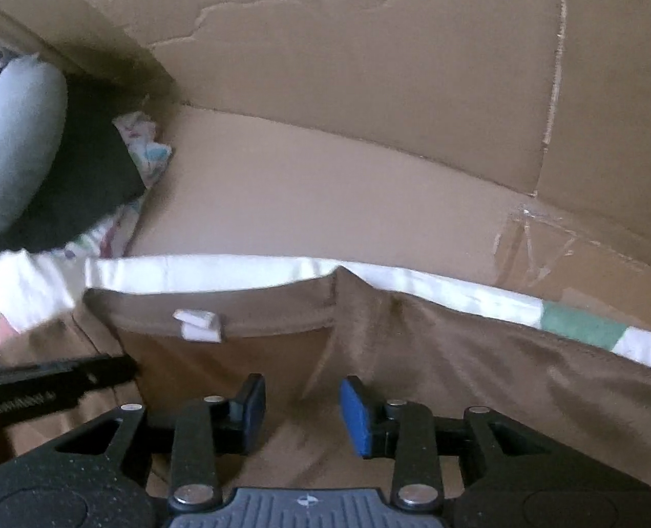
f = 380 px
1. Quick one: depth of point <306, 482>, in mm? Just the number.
153
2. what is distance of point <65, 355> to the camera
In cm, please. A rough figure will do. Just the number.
22
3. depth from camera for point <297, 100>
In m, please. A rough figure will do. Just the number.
0.23
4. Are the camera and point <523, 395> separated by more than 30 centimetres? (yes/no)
no
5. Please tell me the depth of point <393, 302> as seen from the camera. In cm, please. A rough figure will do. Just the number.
17
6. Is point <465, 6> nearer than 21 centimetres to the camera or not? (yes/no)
yes
